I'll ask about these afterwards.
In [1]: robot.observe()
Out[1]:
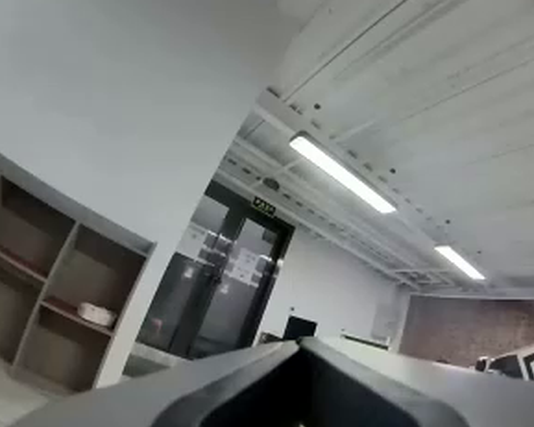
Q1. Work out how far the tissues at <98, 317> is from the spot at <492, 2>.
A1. ~7.1 feet

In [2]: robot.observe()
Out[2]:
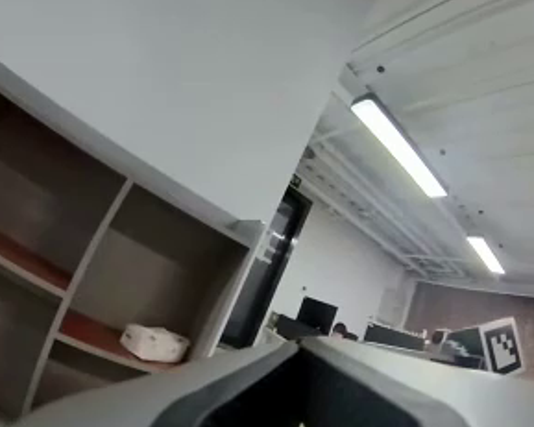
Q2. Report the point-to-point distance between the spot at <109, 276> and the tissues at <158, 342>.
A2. ~0.5 feet

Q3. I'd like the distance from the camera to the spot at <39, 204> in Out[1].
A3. ~2.7 feet

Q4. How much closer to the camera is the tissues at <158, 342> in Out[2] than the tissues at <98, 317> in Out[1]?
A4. 1.1 feet

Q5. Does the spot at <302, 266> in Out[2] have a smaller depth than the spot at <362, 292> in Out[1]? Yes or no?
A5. yes

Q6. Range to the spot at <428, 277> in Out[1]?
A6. ~15.2 feet

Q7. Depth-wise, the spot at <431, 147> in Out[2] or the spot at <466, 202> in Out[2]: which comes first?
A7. the spot at <431, 147> in Out[2]

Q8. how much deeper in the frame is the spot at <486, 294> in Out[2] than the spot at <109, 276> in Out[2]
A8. ~11.3 feet

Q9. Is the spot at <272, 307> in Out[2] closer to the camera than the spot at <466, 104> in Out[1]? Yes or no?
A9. no

